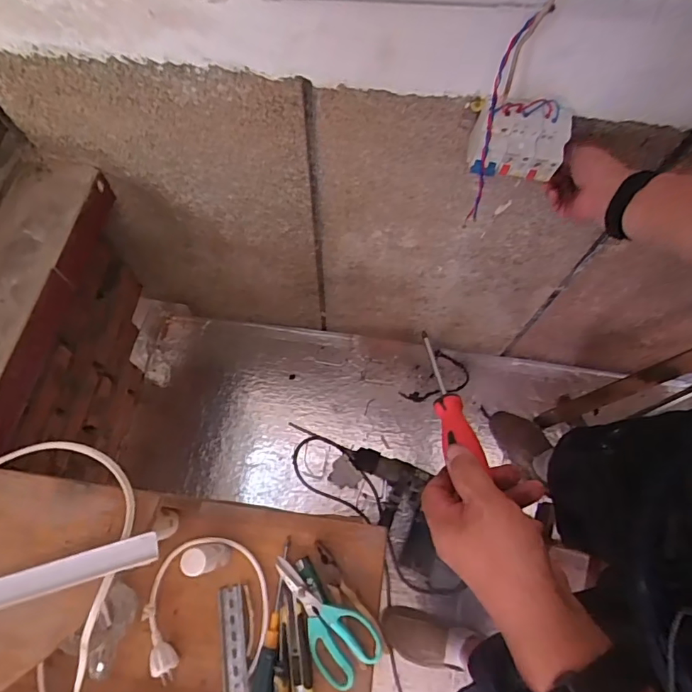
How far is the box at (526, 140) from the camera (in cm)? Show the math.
Edge pixels: (469, 138), (570, 138)
Physical size ~ 12.6 cm
Size in pixels = 570 - 469 = 101 px
Focal length ~ 480 px
Depth = focal length * physical size / size in pixels = 480 * 12.6 / 101 = 59.9 cm
